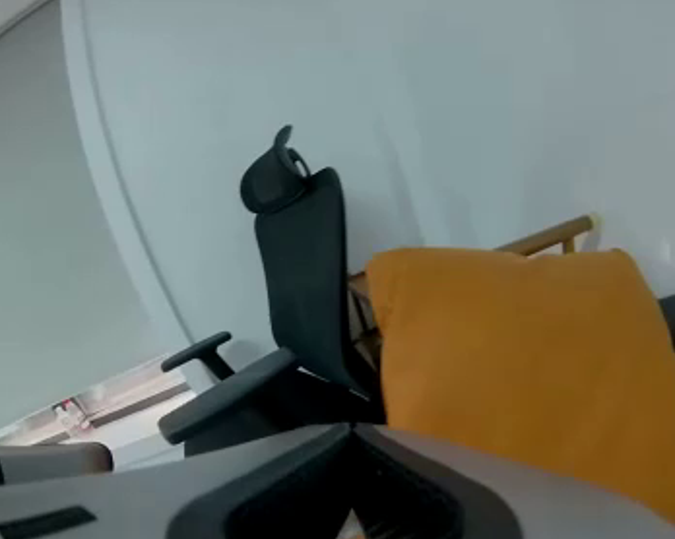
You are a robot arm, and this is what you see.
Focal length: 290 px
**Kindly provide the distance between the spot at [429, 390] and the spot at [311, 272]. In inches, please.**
19.6

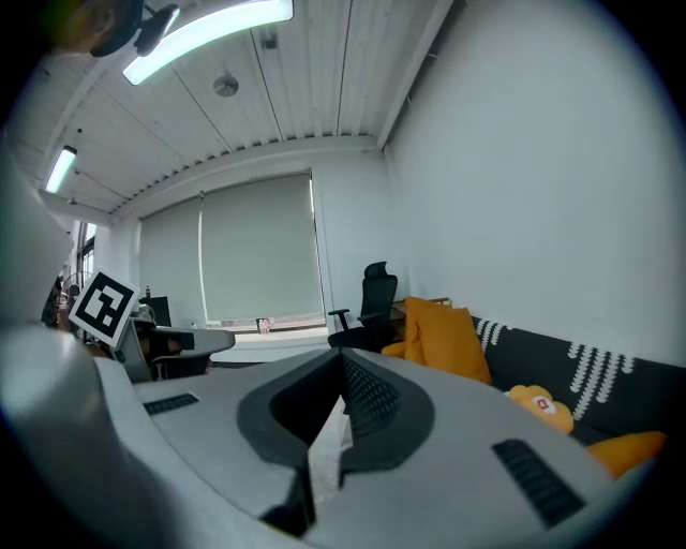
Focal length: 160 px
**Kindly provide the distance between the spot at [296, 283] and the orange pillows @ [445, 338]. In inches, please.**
63.2

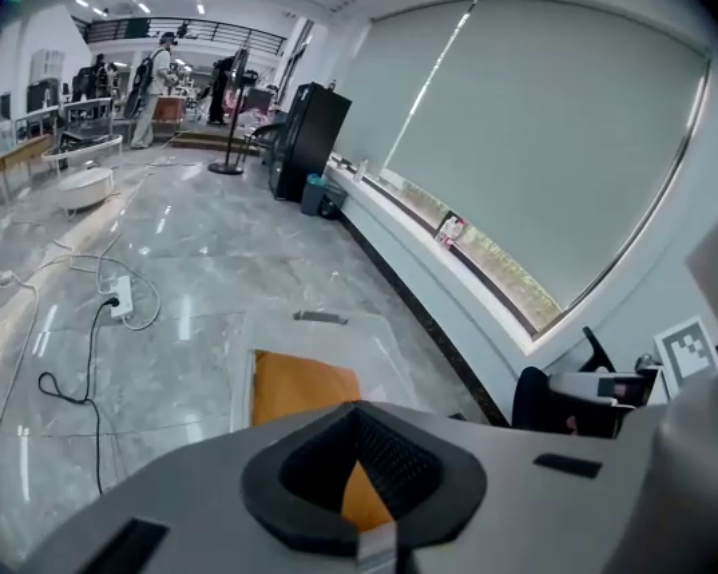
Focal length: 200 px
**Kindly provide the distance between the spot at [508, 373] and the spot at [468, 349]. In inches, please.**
9.2

